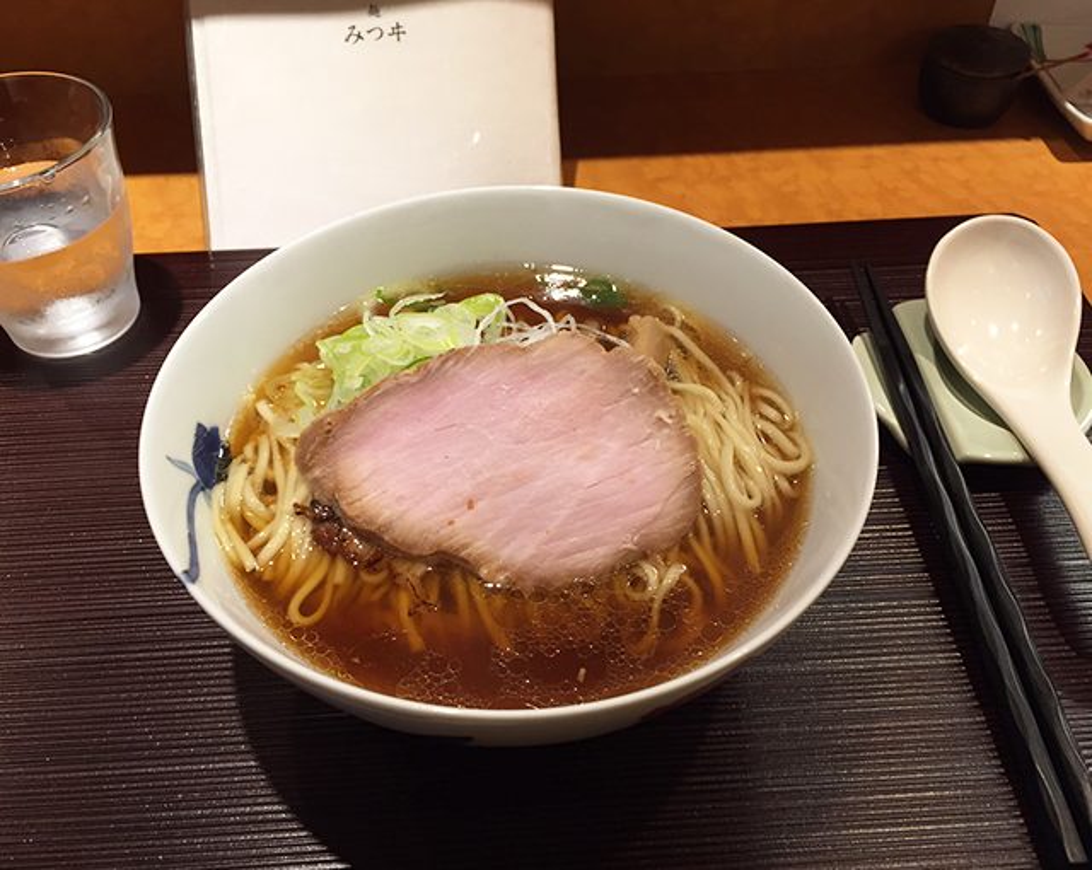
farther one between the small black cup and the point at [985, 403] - The small black cup.
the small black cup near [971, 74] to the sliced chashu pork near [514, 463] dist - 12.1in.
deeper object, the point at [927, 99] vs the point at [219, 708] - The point at [927, 99].
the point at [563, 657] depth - 15.5in.
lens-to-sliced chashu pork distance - 16.0in.
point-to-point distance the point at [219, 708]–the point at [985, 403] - 9.8in.
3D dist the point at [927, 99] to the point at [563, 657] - 13.5in.
